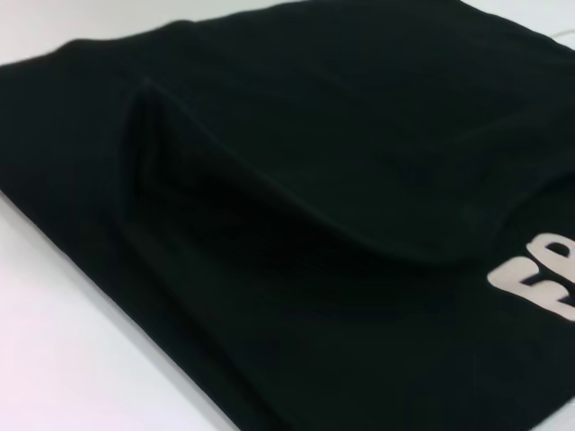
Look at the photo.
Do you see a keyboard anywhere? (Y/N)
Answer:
N.
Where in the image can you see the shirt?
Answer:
(314, 179)
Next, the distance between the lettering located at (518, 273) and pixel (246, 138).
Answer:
18.8 centimetres.
